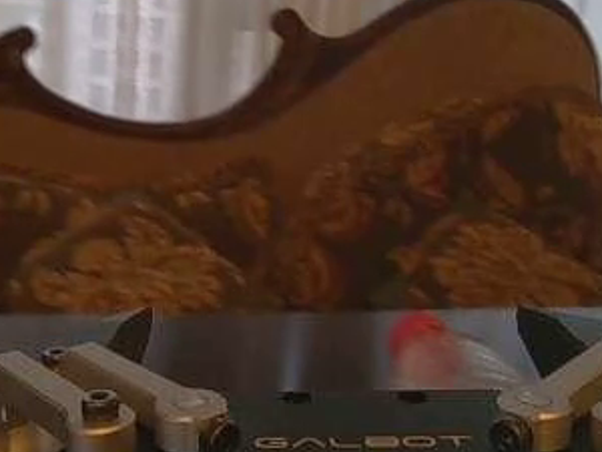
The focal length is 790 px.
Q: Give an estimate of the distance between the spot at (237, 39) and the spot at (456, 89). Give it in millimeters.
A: Around 795mm.
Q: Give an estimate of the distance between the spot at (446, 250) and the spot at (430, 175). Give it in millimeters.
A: Around 172mm.
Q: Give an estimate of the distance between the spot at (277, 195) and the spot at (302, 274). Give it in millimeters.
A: Around 172mm.
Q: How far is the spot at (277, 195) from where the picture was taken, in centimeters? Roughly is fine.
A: Around 158cm.
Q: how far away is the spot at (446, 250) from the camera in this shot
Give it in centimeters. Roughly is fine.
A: Around 147cm.
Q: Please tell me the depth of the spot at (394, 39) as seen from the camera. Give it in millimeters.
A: Around 1736mm.
